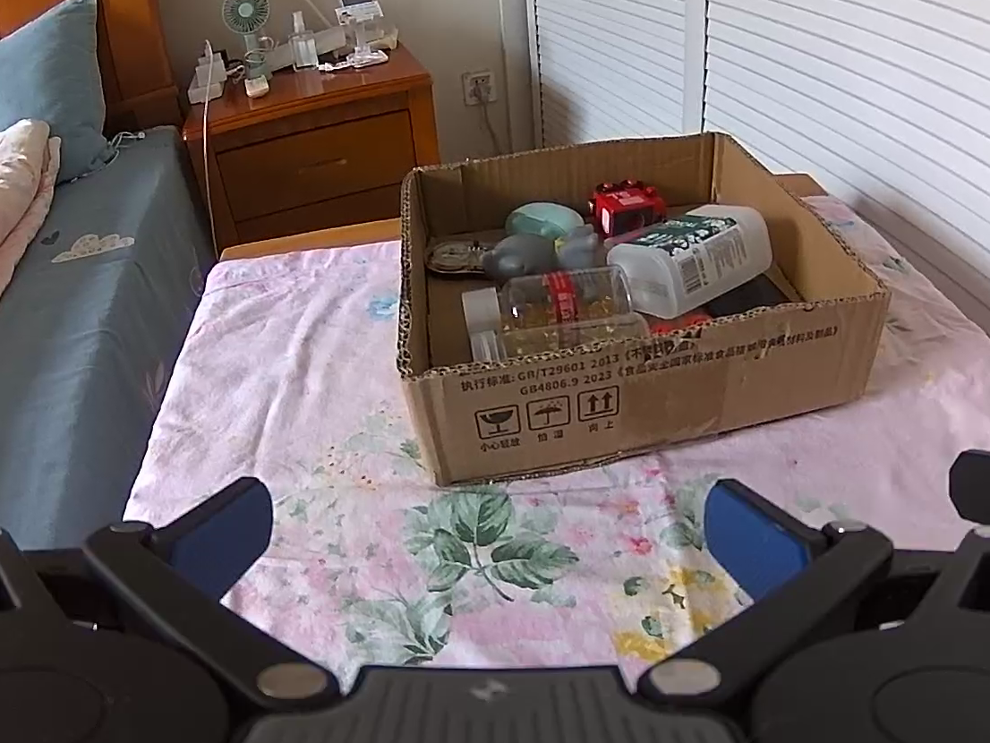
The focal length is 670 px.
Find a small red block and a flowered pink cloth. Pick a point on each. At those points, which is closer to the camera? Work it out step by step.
Small red block: pixel (627, 207), depth ≈ 47.6 cm
Flowered pink cloth: pixel (336, 406), depth ≈ 39.8 cm
Comparison: 39.8 < 47.6
Answer: flowered pink cloth
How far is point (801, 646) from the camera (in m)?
0.066
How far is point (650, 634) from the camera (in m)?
0.260
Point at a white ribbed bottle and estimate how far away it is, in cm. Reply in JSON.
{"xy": [694, 259], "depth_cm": 36.5}
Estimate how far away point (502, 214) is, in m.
0.521
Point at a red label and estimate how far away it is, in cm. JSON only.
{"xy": [563, 295], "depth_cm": 36.0}
